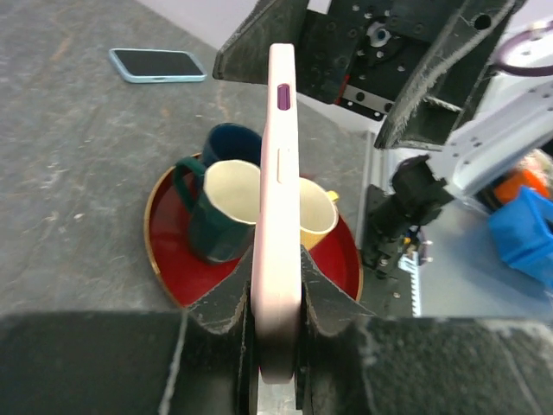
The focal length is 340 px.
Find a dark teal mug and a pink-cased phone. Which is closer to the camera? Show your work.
Dark teal mug: pixel (223, 211), depth ≈ 31.6 cm
Pink-cased phone: pixel (277, 259), depth ≈ 9.2 cm
Compare the depths: 9.2 < 31.6
Closer: pink-cased phone
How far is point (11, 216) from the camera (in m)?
0.340
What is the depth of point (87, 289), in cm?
33.3
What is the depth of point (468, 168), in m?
0.452
